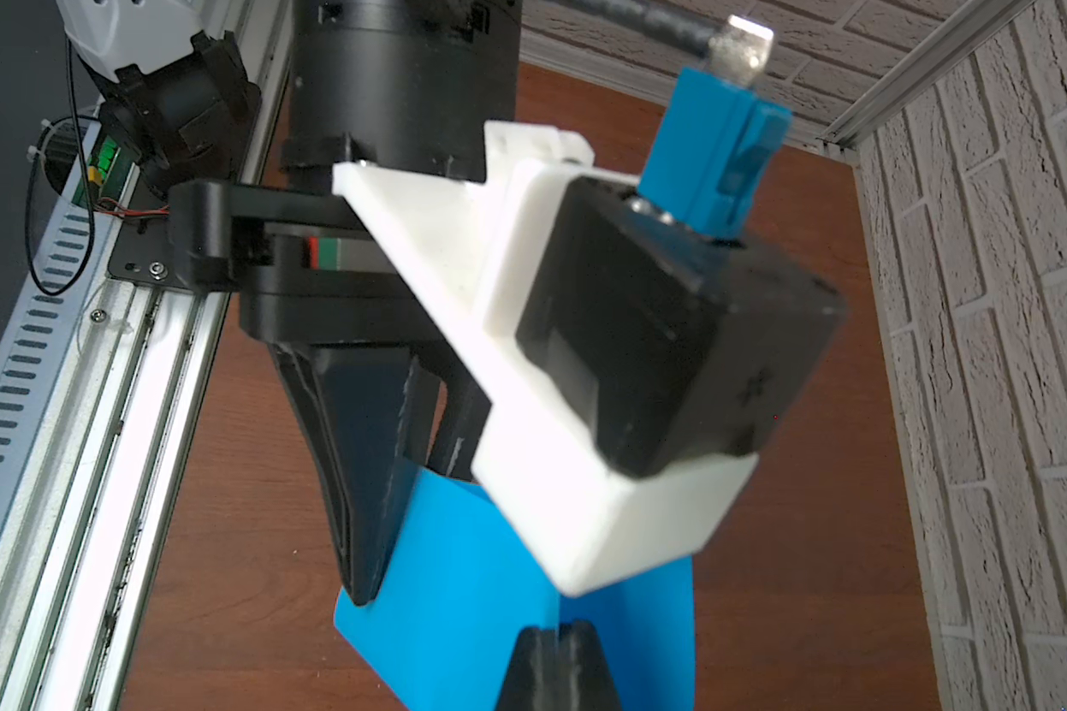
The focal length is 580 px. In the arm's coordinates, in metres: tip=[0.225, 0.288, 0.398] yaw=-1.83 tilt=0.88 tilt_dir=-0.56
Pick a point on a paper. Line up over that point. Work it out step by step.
Paper: at (457, 627)
Where the gripper would land: (508, 638)
Gap right in the image ≈ -0.009 m
Gap up in the image ≈ 0.002 m
Image right, in the arm's axes = (cos(yaw), sin(yaw)) = (cos(-1.83), sin(-1.83)) = (-0.256, -0.967)
Image up, in the arm's axes = (-sin(yaw), cos(yaw)) = (0.967, -0.256)
Move = gap right × image right + gap up × image up = -0.009 × (-0.256, -0.967) + 0.002 × (0.967, -0.256) = (0.004, 0.008) m
New position = tip + move = (0.225, 0.288) + (0.004, 0.008) = (0.229, 0.296) m
Length of the move = √(0.004² + 0.008²) = 0.009 m
Lined up to begin with (within 0.02 m)? 0.009 < 0.02, so yes
